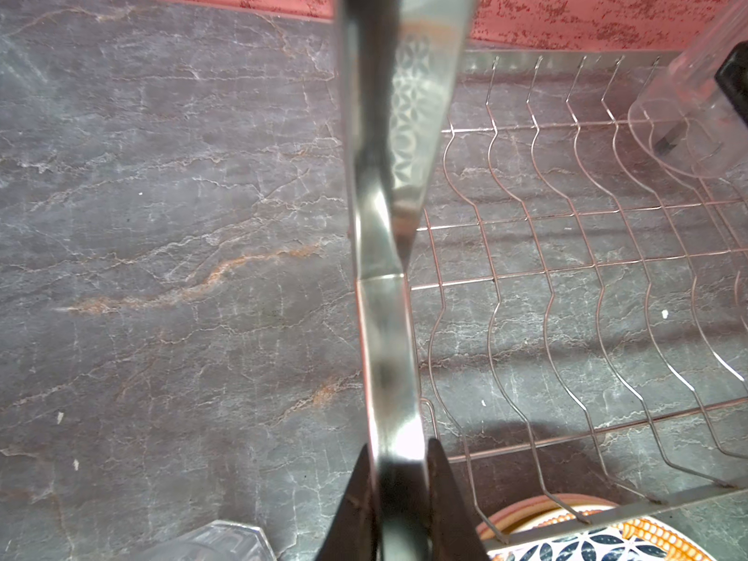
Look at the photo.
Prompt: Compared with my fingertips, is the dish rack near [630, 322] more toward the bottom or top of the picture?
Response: Top.

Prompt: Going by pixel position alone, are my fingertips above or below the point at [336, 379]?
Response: Below.

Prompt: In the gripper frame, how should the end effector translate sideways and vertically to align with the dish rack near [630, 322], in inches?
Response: 7.3in to the right, then 2.1in down.

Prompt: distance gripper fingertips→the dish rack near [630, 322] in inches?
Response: 9.5in.

